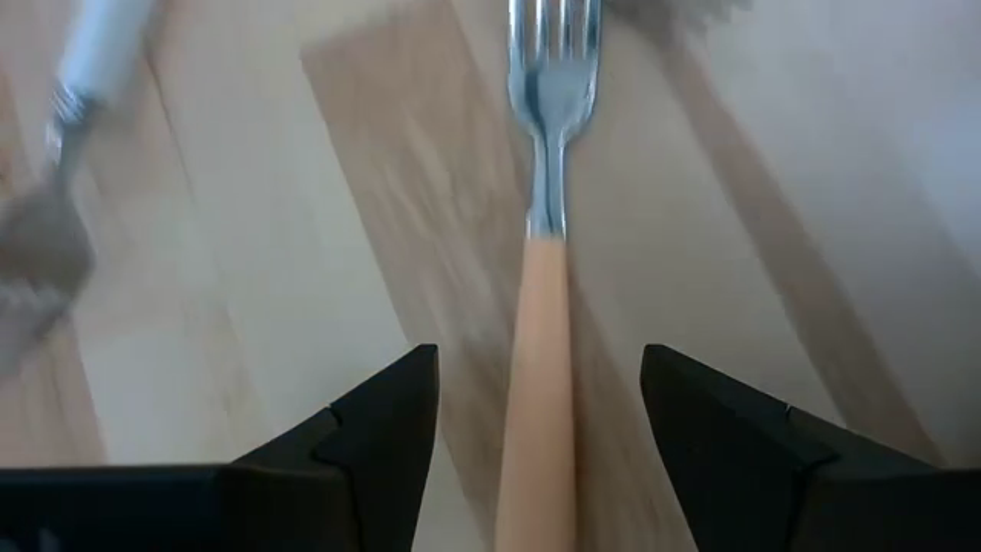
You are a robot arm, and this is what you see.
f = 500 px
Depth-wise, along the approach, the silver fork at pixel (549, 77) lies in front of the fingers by 4.3 centimetres.
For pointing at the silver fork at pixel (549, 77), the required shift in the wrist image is up.
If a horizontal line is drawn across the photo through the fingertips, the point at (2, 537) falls below it.
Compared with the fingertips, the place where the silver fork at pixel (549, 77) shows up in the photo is higher.
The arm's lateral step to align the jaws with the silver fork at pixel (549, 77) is 0.4 centimetres to the right.
